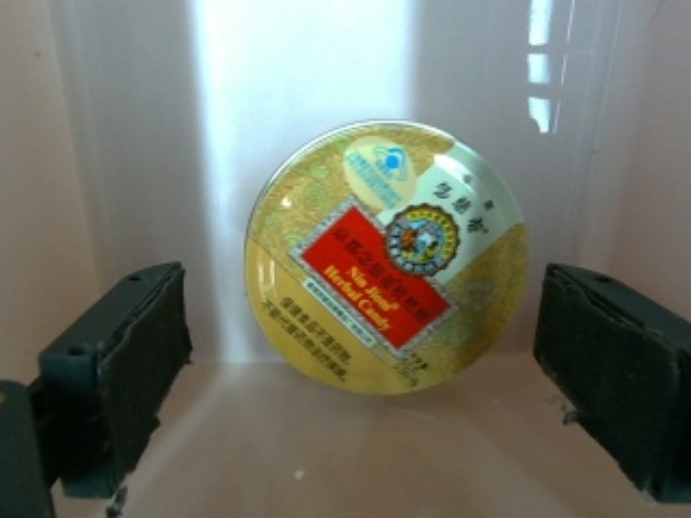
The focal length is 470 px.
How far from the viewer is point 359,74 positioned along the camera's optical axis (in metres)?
0.124

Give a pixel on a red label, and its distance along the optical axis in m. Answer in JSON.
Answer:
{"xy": [385, 257], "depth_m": 0.112}

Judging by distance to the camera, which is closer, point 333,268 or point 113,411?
point 113,411

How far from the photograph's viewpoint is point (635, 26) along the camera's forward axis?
4.90 inches

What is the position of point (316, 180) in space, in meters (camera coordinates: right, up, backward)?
(-0.007, 0.018, -0.107)

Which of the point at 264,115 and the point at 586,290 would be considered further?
the point at 264,115

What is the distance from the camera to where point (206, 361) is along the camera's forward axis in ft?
0.471

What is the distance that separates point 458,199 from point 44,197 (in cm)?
11.2

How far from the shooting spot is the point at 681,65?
12.8 cm

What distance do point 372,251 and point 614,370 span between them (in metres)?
0.058

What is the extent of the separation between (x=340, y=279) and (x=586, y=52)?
0.088 meters

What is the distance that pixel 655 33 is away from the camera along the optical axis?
125mm

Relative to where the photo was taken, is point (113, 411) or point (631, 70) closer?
point (113, 411)

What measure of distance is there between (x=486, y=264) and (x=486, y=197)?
0.016 m

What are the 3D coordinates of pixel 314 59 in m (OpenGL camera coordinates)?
(-0.008, 0.052, -0.122)

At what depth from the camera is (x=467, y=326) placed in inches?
4.69

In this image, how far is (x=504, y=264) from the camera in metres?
0.115

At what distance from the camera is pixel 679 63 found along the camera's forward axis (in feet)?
0.419
